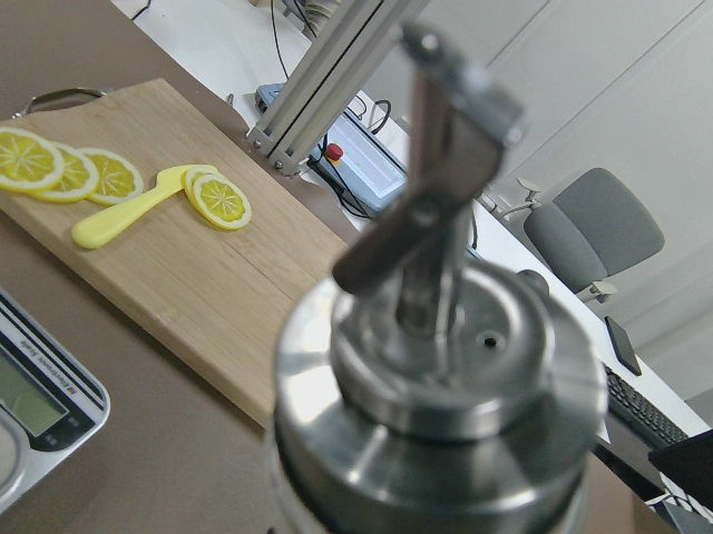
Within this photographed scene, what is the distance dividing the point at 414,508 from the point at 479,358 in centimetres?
3.7

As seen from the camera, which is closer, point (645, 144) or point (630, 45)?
point (630, 45)

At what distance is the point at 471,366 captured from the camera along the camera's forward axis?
0.123 metres

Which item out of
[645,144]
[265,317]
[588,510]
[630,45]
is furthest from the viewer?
[645,144]

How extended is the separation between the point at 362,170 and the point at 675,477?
64.9 cm

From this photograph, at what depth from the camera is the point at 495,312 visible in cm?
13.5

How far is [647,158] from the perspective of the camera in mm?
2172

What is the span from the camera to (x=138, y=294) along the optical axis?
13.95 inches

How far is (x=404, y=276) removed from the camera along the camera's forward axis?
125 mm

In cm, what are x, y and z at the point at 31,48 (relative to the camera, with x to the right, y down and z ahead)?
(-29.1, -19.4, 45.8)

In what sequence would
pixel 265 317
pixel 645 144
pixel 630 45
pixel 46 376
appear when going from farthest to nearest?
1. pixel 645 144
2. pixel 630 45
3. pixel 265 317
4. pixel 46 376

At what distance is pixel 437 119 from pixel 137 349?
306 mm

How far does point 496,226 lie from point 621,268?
1119mm

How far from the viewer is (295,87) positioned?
0.531m

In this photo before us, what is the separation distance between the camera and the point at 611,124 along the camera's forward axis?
2162mm

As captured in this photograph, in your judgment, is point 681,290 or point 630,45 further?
point 681,290

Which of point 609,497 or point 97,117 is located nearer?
point 97,117

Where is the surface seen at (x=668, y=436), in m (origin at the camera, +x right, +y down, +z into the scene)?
(0.626, 0.345, 1.033)

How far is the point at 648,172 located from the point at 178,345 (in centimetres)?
233.2

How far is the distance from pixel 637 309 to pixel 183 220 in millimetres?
2418

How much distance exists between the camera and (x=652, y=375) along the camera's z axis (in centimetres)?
129.0

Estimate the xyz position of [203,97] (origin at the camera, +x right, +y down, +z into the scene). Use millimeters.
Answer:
(-172, -187, 573)

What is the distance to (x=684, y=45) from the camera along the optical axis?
1.958m
